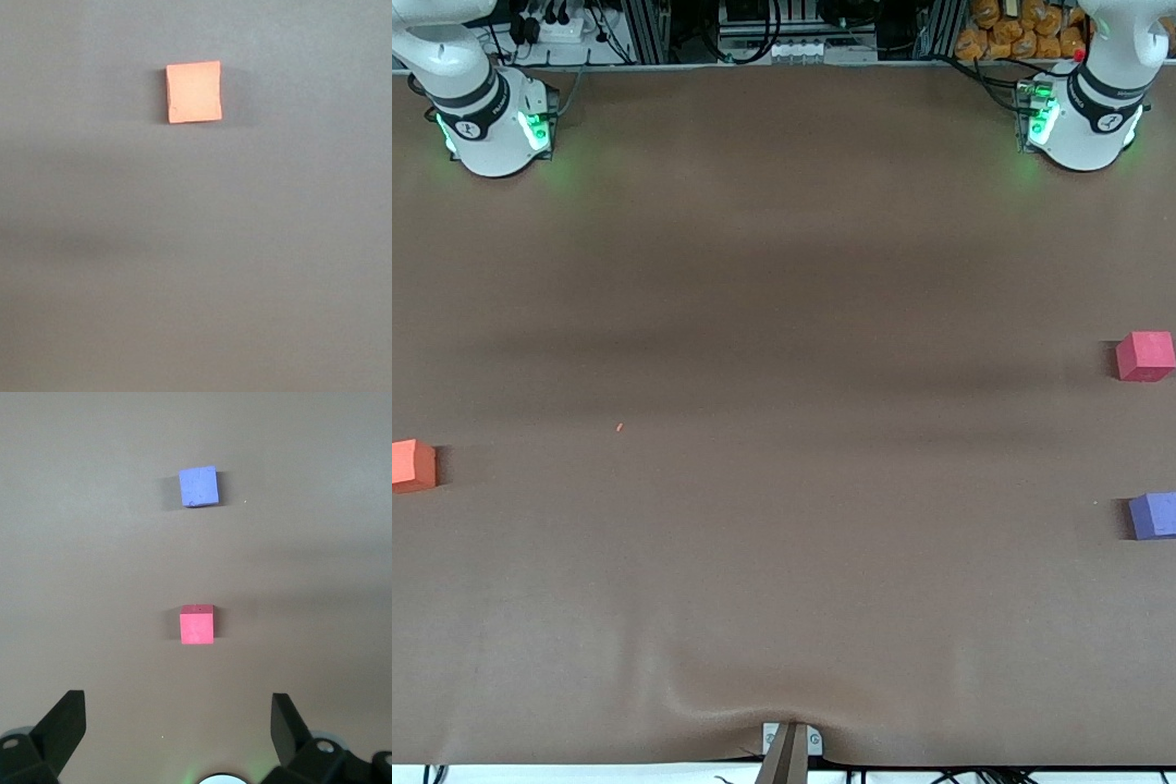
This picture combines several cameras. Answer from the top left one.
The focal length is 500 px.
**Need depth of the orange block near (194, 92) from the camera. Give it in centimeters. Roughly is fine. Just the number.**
55

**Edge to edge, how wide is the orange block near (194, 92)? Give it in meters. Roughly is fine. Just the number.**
0.06

